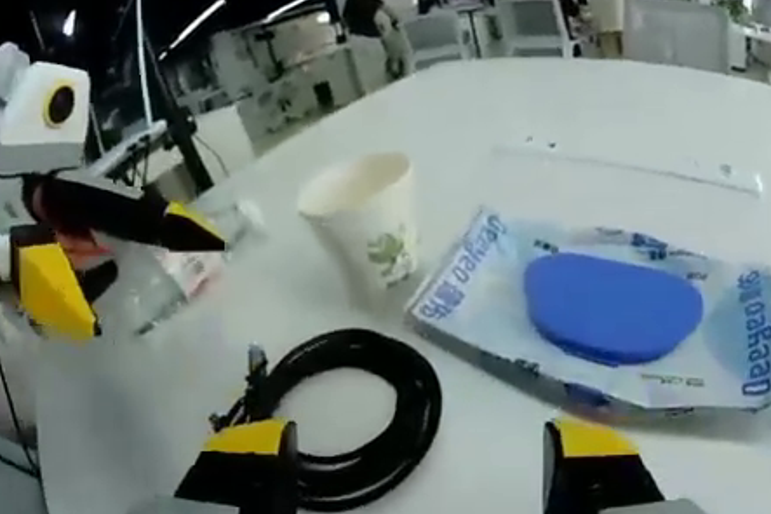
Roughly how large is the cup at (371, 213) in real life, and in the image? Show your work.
Actual size ~ 8.7 cm
Endpoints: (339, 164), (411, 273)
Size in the image = sqrt((411 - 339)**2 + (273 - 164)**2) = 131 px
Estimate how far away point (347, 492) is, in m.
0.136
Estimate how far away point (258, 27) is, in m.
3.994
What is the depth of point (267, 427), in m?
0.093
